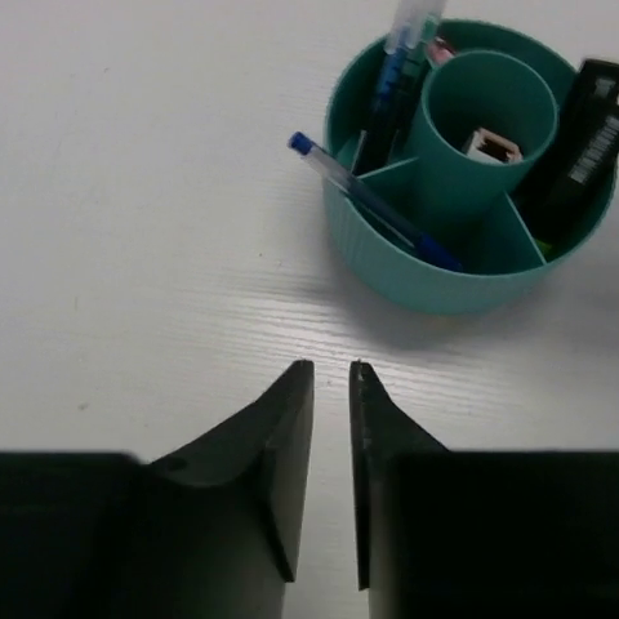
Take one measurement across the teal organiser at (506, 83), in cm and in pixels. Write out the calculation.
True size ~ 15.8 cm
Opposite edges: (391, 299), (565, 62)
Apparent size = sqrt((565 - 391)**2 + (299 - 62)**2) = 294 px
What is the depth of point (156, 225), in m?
0.331
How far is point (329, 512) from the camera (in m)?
0.289
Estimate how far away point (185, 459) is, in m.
0.077
